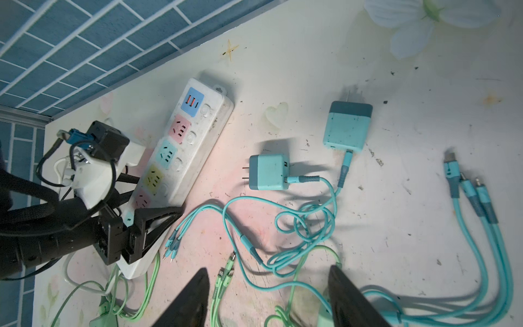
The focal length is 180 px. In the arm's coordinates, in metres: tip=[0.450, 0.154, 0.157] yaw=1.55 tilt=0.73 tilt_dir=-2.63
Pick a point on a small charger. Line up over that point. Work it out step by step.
Small charger: pixel (267, 172)
Spot straight below the gripper: (311, 233)
Gap right in the picture ≈ -0.044 m
Gap up in the picture ≈ 0.065 m
Picture right, in the arm's axes = (cos(yaw), sin(yaw)) = (cos(1.55), sin(1.55)) = (0.021, 1.000)
Picture up, in the arm's axes = (-sin(yaw), cos(yaw)) = (-1.000, 0.021)
Move = gap right × picture right + gap up × picture up = -0.044 × (0.021, 1.000) + 0.065 × (-1.000, 0.021) = (-0.066, -0.043) m
New position = tip + move = (0.450, 0.154) + (-0.066, -0.043) = (0.384, 0.111) m
Length of the move = √((-0.066)² + (-0.043)²) = 0.079 m
Lined up to begin with (within 0.02 m)? 0.079 ≥ 0.02, so no
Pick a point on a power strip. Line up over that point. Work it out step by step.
Power strip: pixel (210, 133)
Spot straight below the gripper: (311, 233)
Gap right in the picture ≈ -0.133 m
Gap up in the picture ≈ 0.124 m
Picture right, in the arm's axes = (cos(yaw), sin(yaw)) = (cos(1.55), sin(1.55)) = (0.021, 1.000)
Picture up, in the arm's axes = (-sin(yaw), cos(yaw)) = (-1.000, 0.021)
Move = gap right × picture right + gap up × picture up = -0.133 × (0.021, 1.000) + 0.124 × (-1.000, 0.021) = (-0.127, -0.130) m
New position = tip + move = (0.450, 0.154) + (-0.127, -0.130) = (0.323, 0.024) m
Length of the move = √((-0.127)² + (-0.130)²) = 0.182 m
Lined up to begin with (within 0.02 m)? 0.182 ≥ 0.02, so no
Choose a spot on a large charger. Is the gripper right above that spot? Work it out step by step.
Large charger: pixel (348, 130)
Spot straight below the gripper: (311, 233)
Gap right in the picture ≈ 0.046 m
Gap up in the picture ≈ 0.101 m
Picture right, in the arm's axes = (cos(yaw), sin(yaw)) = (cos(1.55), sin(1.55)) = (0.021, 1.000)
Picture up, in the arm's axes = (-sin(yaw), cos(yaw)) = (-1.000, 0.021)
Move = gap right × picture right + gap up × picture up = 0.046 × (0.021, 1.000) + 0.101 × (-1.000, 0.021) = (-0.100, 0.048) m
New position = tip + move = (0.450, 0.154) + (-0.100, 0.048) = (0.350, 0.202) m
Length of the move = √((-0.100)² + 0.048²) = 0.111 m
Lined up (within 0.02 m)? 0.111 ≥ 0.02, so no
